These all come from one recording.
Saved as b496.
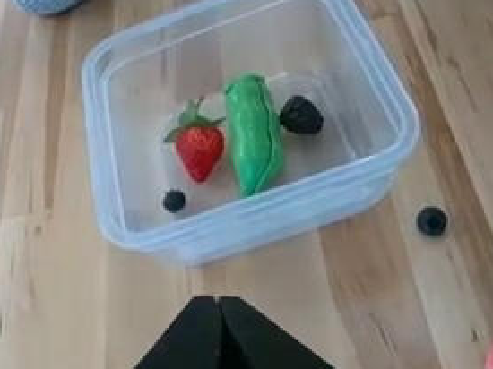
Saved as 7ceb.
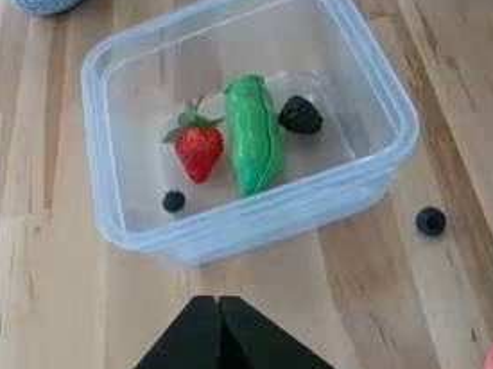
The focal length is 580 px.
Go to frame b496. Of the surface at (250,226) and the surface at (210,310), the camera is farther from the surface at (250,226).
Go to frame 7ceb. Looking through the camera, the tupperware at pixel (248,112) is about 37cm away.
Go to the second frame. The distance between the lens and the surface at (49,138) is 44cm.
